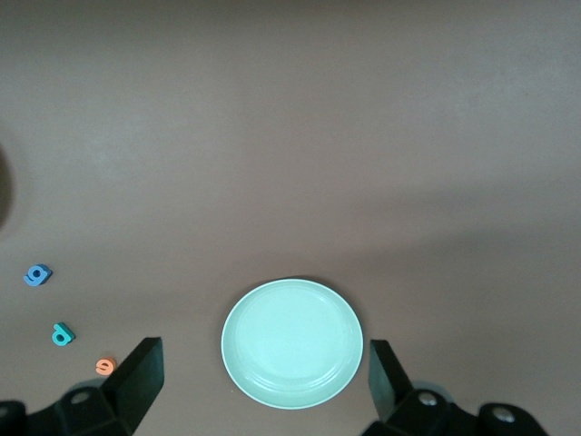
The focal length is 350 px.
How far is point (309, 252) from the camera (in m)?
0.49
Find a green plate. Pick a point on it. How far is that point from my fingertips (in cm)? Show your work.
Where the fingertips would meet: at (269, 347), depth ≈ 16.4 cm
Green plate: at (293, 336), depth ≈ 51.1 cm
Forward = object depth − fingertip depth = 51.1 − 16.4 = 34.7 cm
Right of the fingertips ≈ 1.2 cm
Down from the fingertips ≈ 11.1 cm
Distance = √(forward² + right² + down²) = √(34.7² + 1.2² + 11.1²) = 36.5 cm
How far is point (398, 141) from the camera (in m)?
0.47
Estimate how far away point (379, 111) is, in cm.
45.9
